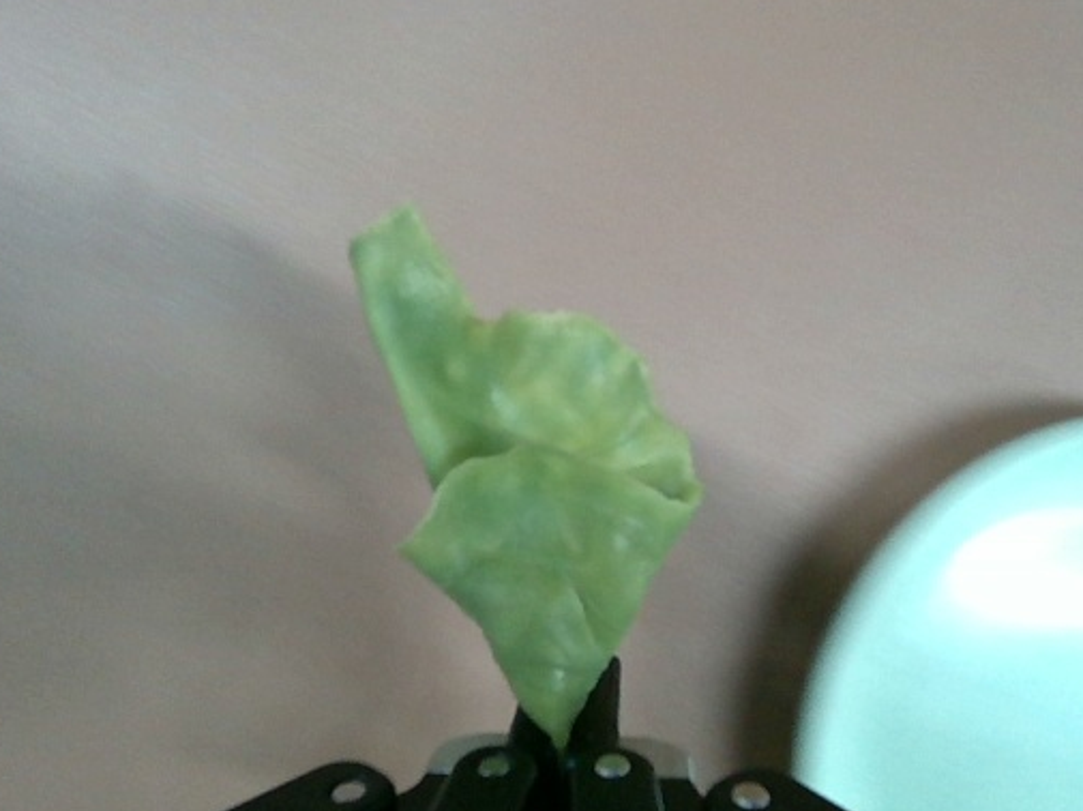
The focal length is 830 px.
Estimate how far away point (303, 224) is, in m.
0.213
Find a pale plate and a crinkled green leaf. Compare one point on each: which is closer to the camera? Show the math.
Pale plate: pixel (1056, 696), depth ≈ 24.9 cm
Crinkled green leaf: pixel (560, 470), depth ≈ 13.9 cm
Depths: 13.9 < 24.9
Closer to the camera: crinkled green leaf
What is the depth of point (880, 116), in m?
0.235
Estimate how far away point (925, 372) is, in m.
0.240
